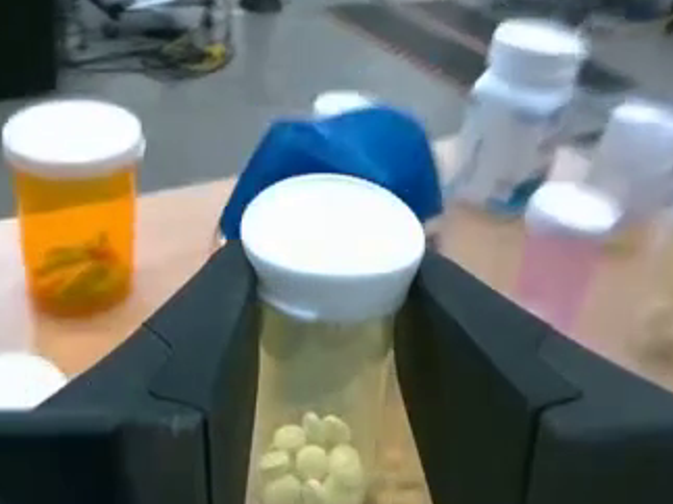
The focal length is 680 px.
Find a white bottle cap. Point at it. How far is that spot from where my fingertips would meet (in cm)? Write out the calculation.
Where the fingertips would meet: at (326, 272), depth ≈ 11.0 cm
White bottle cap: at (571, 209), depth ≈ 21.6 cm
Forward = object depth - fingertip depth = 21.6 - 11.0 = 10.6 cm
Right of the fingertips ≈ 8.9 cm
Down from the fingertips ≈ -0.1 cm
Straight-line distance = sqrt(forward^2 + right^2 + down^2) = sqrt(10.6^2 + 8.9^2 + (-0.1)^2) = 13.8 cm
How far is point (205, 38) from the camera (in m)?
3.159
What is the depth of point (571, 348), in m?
0.069
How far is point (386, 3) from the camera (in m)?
3.992
